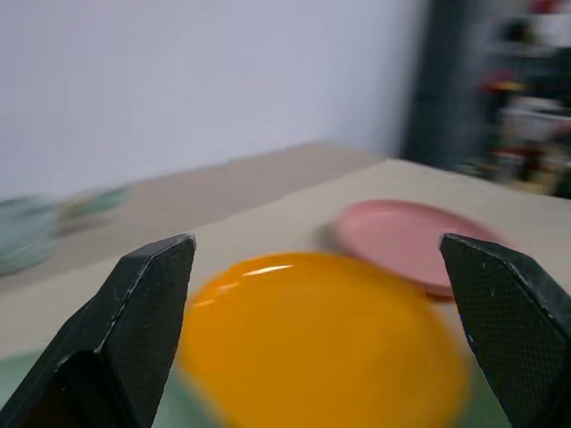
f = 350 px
Estimate the camera's range to point (402, 336).
approximately 27.3 cm

What's the depth of point (119, 289) in this frame?
approximately 6.5 cm

What is the distance between the camera and point (354, 244)?
approximately 39.4 cm

which one closer to camera, point (220, 373) or point (16, 278)?
point (220, 373)

